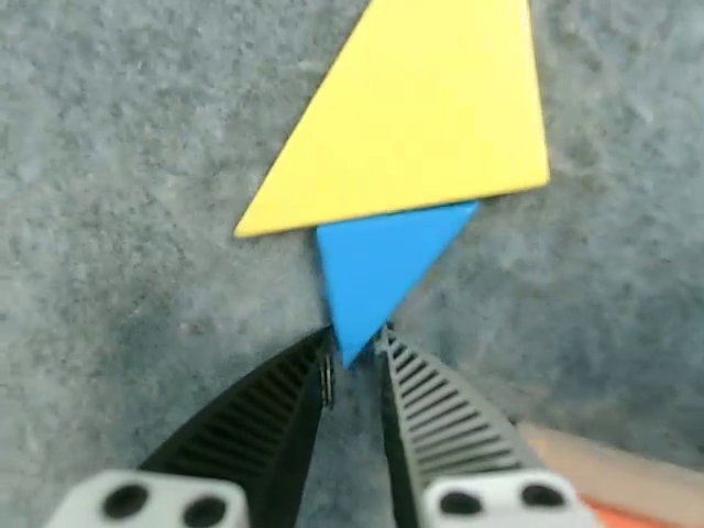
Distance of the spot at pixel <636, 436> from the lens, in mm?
Maybe 117mm.
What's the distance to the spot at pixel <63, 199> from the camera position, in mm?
Around 138mm.
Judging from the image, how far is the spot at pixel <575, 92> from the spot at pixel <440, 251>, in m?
approx 0.043m
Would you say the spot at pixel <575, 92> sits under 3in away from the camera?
No.
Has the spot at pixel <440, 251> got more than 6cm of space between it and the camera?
Yes.
